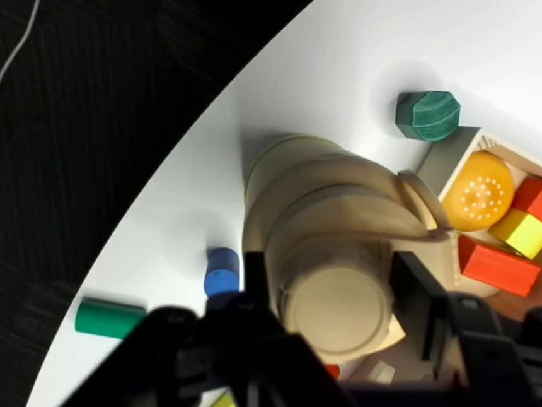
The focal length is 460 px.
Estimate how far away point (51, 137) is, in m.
1.163
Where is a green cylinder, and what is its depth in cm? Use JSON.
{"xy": [108, 317], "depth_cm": 42.2}
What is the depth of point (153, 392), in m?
0.096
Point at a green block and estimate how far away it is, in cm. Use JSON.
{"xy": [428, 116], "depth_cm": 36.2}
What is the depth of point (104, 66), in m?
1.123
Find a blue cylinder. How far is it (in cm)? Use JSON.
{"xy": [222, 271], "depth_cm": 37.4}
